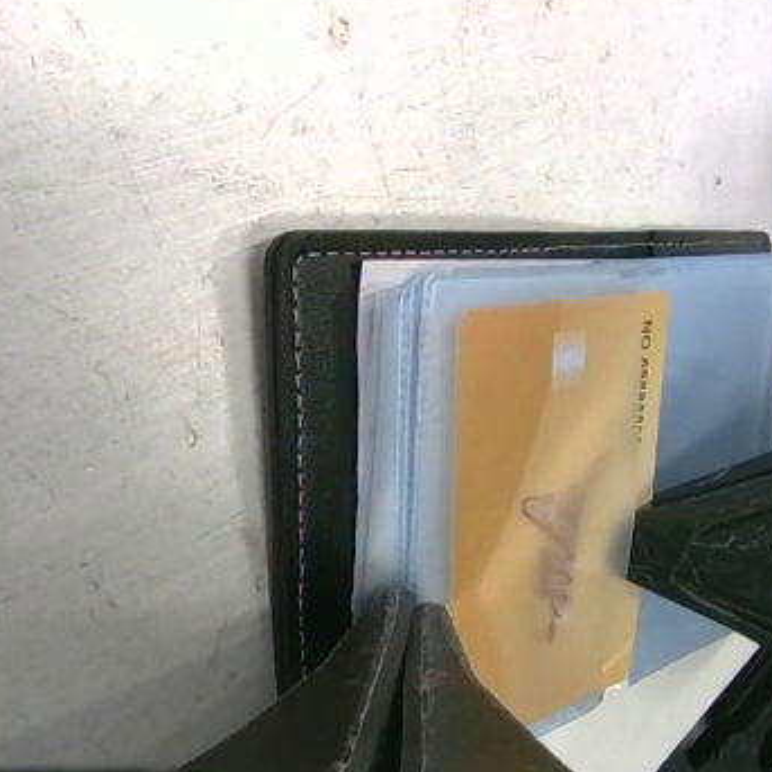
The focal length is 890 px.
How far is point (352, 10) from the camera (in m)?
0.127
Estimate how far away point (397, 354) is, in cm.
13.4
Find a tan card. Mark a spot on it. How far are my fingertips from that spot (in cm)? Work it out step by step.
Where the fingertips would meet: pixel (408, 618), depth: about 14.9 cm
Tan card: pixel (561, 381), depth: about 15.8 cm
Ahead = object depth - fingertip depth = 15.8 - 14.9 = 0.9 cm
Right of the fingertips: about 2.7 cm
Down from the fingertips: about -4.1 cm
Distance = sqrt(ahead^2 + right^2 + down^2) = sqrt(0.9^2 + 2.7^2 + (-4.1)^2) = 5.0 cm
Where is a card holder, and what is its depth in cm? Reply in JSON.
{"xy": [311, 268], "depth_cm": 12.5}
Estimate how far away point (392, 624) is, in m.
0.126
